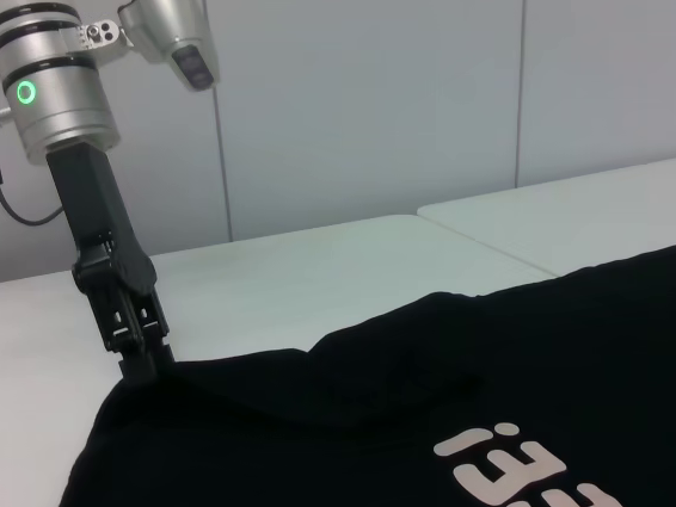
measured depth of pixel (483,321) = 23 in
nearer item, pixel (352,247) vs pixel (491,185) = pixel (352,247)
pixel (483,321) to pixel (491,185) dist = 19 in
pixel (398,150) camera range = 37 in
